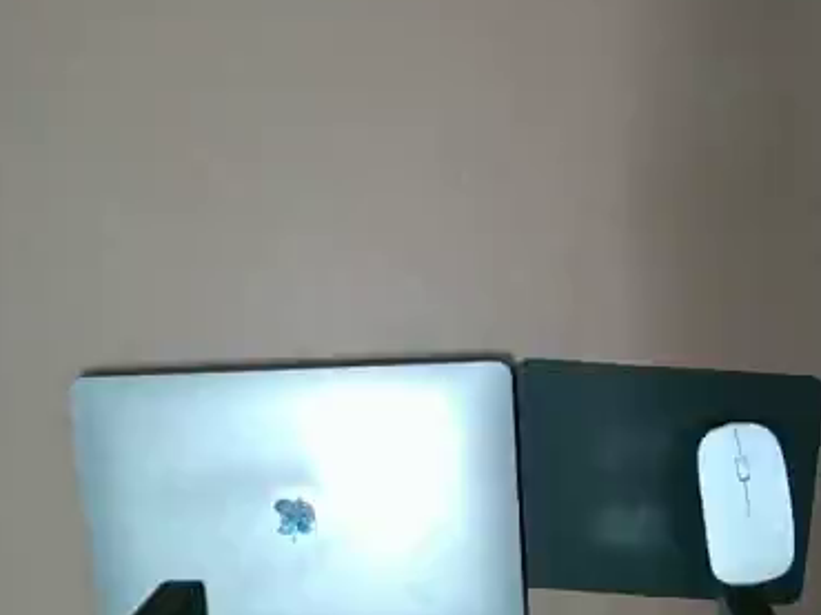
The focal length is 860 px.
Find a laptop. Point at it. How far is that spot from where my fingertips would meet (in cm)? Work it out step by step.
Where the fingertips would meet: pixel (468, 596), depth ≈ 15.6 cm
Laptop: pixel (340, 502), depth ≈ 59.1 cm
Ahead = object depth − fingertip depth = 59.1 − 15.6 = 43.5 cm
Right of the fingertips ≈ -11.1 cm
Down from the fingertips ≈ 7.7 cm
Total distance = √(ahead² + right² + down²) = √(43.5² + (-11.1)² + 7.7²) = 45.5 cm
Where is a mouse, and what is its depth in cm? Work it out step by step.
Location: (748, 525)
Opposite edges: (735, 422), (757, 582)
Span in the image = √((757 − 735)² + (582 − 422)²) = 162 px
Physical span ≈ 11.1 cm
Distance = focal length × physical span / span in the image = 860 × 11.1 / 162 = 58.9 cm
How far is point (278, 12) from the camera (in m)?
0.554
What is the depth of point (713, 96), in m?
0.552
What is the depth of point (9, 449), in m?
0.607
